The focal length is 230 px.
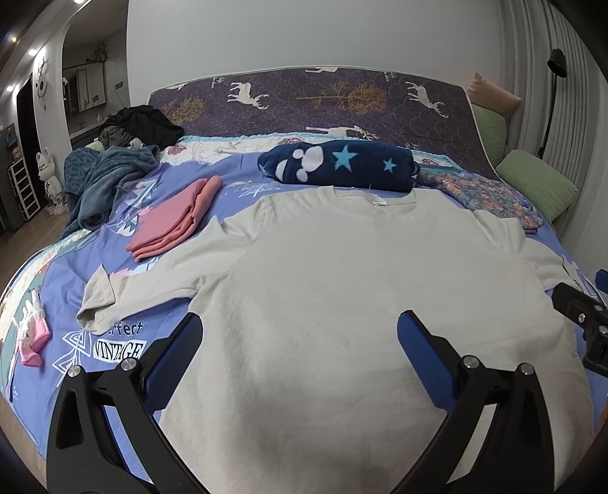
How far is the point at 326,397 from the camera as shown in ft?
0.467

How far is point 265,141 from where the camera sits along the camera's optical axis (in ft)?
2.777

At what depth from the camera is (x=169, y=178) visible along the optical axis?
28.63 inches

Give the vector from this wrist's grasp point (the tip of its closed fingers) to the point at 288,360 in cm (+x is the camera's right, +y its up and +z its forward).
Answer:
(-0.9, -5.3, 3.7)

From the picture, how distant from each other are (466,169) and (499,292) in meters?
0.967

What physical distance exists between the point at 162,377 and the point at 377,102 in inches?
51.35

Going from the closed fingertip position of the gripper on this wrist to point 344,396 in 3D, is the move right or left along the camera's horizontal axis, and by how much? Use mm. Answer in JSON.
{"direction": "right", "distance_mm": 31}

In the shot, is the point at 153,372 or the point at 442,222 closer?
the point at 153,372

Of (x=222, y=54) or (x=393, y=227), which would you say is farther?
(x=222, y=54)

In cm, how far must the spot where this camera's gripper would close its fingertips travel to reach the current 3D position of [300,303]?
8.5

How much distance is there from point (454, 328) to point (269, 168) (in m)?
0.519

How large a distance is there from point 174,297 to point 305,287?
14.3 cm

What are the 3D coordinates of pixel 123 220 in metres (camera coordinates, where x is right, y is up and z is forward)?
(-0.563, 0.085, 0.582)

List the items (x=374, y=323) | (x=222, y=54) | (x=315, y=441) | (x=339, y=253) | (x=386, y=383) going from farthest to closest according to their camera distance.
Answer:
1. (x=222, y=54)
2. (x=339, y=253)
3. (x=374, y=323)
4. (x=386, y=383)
5. (x=315, y=441)

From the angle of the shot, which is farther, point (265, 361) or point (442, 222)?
point (442, 222)

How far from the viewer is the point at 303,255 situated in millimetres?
268

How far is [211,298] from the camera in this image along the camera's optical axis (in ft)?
0.713

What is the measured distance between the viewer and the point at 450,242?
0.920ft

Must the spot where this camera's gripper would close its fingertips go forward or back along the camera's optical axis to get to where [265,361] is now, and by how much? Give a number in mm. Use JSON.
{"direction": "forward", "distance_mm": 37}

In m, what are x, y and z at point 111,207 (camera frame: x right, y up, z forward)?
(-0.641, 0.134, 0.593)

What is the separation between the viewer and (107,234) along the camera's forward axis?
516 millimetres

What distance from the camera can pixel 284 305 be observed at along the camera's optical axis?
0.212 metres

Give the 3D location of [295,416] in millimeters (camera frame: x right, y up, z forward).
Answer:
(-4, -117, 131)

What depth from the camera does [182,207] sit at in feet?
1.411

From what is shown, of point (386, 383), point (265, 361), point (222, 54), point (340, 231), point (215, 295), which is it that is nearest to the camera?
point (386, 383)

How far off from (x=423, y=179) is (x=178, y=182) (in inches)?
29.71

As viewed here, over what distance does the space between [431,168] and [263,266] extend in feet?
2.693
